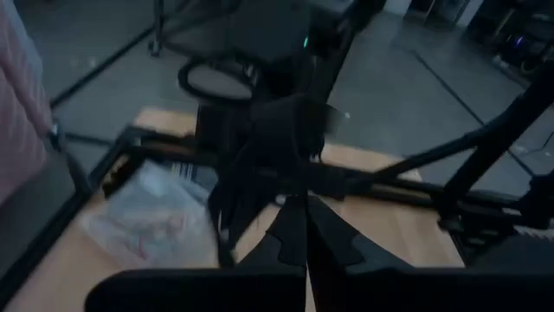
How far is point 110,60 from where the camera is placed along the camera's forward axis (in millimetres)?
2360

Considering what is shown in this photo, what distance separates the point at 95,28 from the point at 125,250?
3.183m

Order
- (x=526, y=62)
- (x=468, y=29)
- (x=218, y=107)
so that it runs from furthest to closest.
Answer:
1. (x=468, y=29)
2. (x=526, y=62)
3. (x=218, y=107)

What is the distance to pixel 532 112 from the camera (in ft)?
1.566

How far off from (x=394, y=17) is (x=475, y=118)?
142.05 inches

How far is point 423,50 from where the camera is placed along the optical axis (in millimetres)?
4830

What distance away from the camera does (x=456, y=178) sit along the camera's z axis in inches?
23.85

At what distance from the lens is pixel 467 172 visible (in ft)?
1.903

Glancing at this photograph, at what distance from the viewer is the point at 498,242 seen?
0.686m

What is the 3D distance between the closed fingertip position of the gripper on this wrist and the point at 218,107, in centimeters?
15.2

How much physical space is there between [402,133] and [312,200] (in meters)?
2.639

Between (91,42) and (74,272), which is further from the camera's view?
(91,42)

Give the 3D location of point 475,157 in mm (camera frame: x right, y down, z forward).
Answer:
(393, -2, 554)

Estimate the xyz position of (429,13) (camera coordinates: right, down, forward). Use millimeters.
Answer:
(3265, -3130, 5988)

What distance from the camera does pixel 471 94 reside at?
11.975 ft

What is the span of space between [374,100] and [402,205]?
2487 mm

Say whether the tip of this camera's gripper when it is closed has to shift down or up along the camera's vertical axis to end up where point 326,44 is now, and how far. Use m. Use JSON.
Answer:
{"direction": "up", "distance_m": 0.133}

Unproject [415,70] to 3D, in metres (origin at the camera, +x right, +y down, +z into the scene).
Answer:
(1.942, -1.242, 3.938)

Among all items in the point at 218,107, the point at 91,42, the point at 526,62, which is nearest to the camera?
the point at 218,107

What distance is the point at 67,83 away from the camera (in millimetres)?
1984

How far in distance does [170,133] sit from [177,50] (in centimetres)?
247.5

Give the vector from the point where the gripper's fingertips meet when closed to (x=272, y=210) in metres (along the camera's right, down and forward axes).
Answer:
(-0.023, 0.083, 0.443)

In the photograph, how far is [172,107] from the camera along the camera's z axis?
203.7 cm

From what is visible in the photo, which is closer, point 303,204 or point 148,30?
point 303,204

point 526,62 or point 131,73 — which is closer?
point 131,73

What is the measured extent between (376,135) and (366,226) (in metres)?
1.936

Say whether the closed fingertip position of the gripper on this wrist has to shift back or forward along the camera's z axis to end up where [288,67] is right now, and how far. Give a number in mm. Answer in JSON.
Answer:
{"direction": "forward", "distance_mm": 118}
